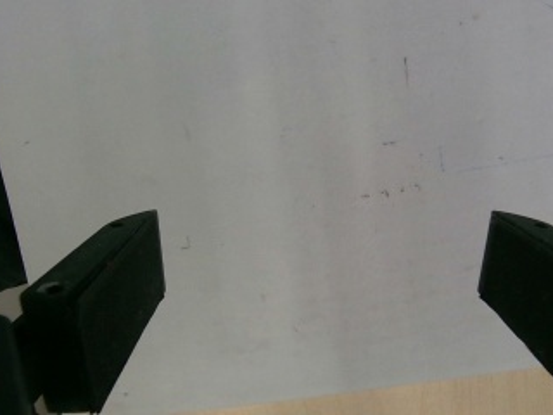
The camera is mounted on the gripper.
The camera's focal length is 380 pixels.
How far does the spot at <239, 156> sit from the spot at <448, 70> (cm)? Roughly is fine.
12 cm
What is the distance between the spot at <123, 331> and the spot at <498, 114>, measured point to point (cm)? Roughly is fine.
21 cm
how far is it the spot at <194, 135> to the spot at <95, 59>
In cm, please. Roughly is fine.
7 cm
camera to the spot at <123, 331> distance pls
In cm, please. Roughly is fine.
8 cm
depth of the spot at <498, 114>
In cm, please. Roughly is fine.
20 cm
